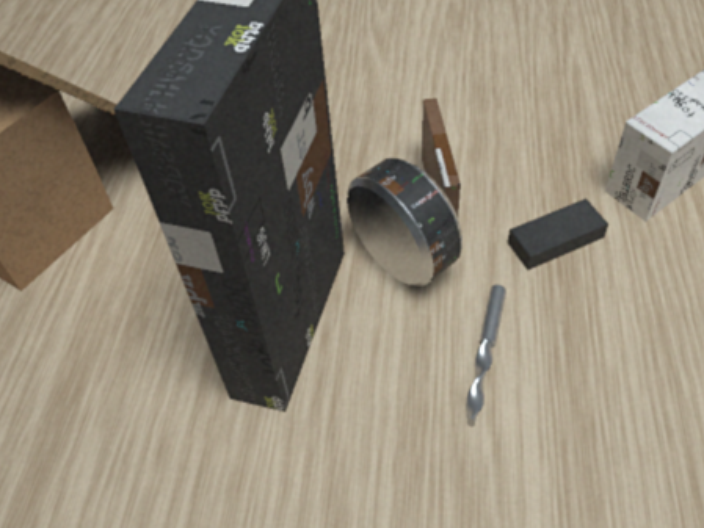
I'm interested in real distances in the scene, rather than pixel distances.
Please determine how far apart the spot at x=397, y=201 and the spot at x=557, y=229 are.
~13.4 centimetres
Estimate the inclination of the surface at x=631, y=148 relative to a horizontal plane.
~90°
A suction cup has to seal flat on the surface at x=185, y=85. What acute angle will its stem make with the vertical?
~0°
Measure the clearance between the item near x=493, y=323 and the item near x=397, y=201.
~3.1 centimetres
